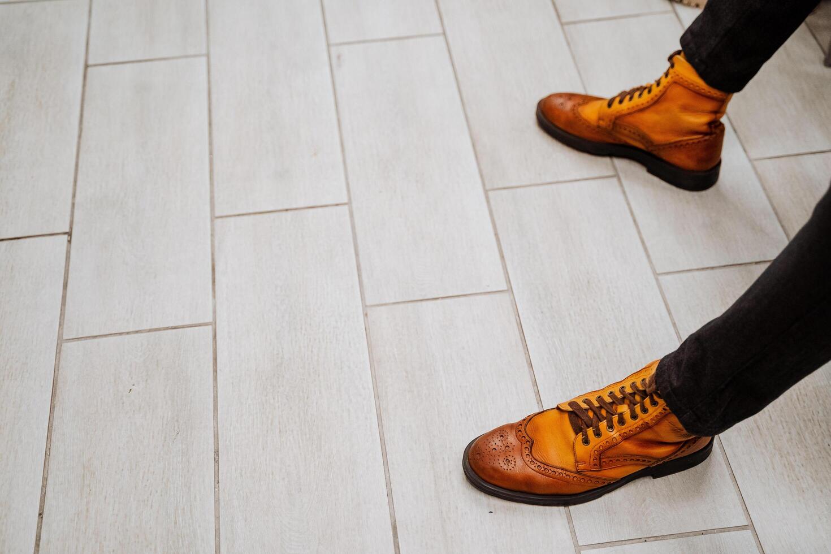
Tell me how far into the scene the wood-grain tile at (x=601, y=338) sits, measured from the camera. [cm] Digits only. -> 125.1
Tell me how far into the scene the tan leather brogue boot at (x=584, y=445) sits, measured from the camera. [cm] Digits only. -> 108.9
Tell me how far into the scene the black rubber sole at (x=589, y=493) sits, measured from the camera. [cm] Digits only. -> 111.6
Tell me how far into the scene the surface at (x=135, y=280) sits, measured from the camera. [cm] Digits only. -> 128.9
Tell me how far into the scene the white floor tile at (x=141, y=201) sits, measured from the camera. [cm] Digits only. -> 136.4
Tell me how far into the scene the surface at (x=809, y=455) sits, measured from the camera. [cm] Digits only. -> 115.9
